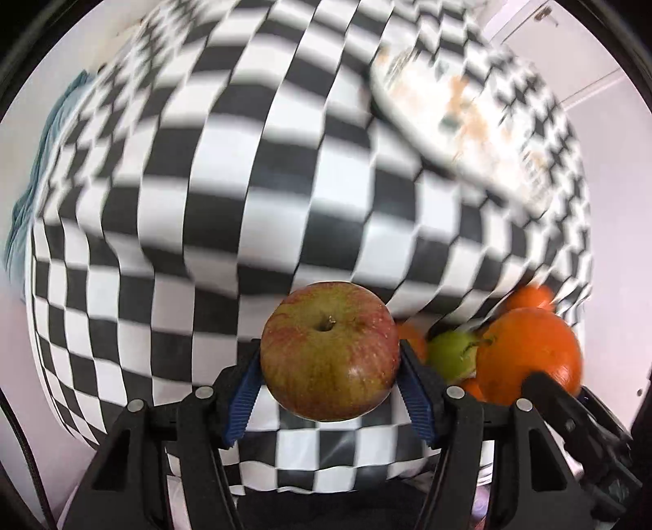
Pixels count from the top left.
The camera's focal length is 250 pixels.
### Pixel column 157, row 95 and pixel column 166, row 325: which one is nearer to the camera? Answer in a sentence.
In this photo, of pixel column 157, row 95 and pixel column 166, row 325, the one closer to the camera is pixel column 157, row 95.

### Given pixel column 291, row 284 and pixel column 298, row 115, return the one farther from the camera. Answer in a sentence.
As for pixel column 291, row 284 and pixel column 298, row 115, the farther away is pixel column 291, row 284.

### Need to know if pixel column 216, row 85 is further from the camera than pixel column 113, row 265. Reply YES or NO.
NO

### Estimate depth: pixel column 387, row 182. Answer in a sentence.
From the lens, pixel column 387, row 182 is about 0.134 m away.

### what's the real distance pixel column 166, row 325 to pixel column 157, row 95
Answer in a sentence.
The distance from pixel column 166, row 325 to pixel column 157, row 95 is 0.153 m.

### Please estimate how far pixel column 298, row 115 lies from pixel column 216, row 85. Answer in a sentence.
Taking depth into account, pixel column 298, row 115 and pixel column 216, row 85 are 0.053 m apart.

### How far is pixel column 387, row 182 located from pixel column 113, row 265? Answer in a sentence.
The actual distance between pixel column 387, row 182 and pixel column 113, row 265 is close to 0.204 m.

